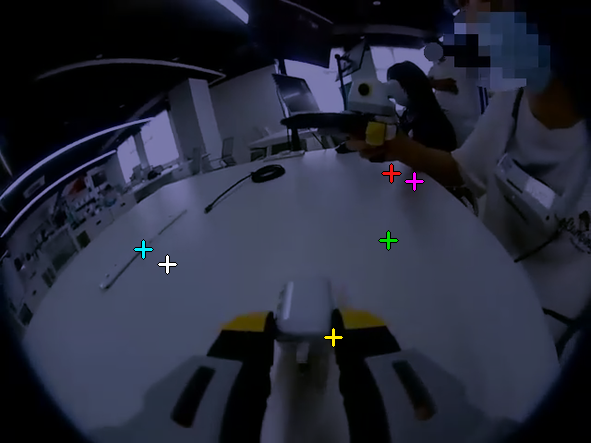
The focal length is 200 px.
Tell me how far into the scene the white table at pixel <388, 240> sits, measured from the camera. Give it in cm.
20.2 centimeters
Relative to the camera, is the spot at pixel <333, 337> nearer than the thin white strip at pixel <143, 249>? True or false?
true
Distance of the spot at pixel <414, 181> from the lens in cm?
32.6 centimeters
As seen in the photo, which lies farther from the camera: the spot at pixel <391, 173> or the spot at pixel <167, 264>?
the spot at pixel <391, 173>
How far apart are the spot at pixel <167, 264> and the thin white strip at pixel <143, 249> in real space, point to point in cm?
13.1 centimeters
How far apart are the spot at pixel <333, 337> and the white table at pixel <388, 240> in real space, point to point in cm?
14.3 centimeters
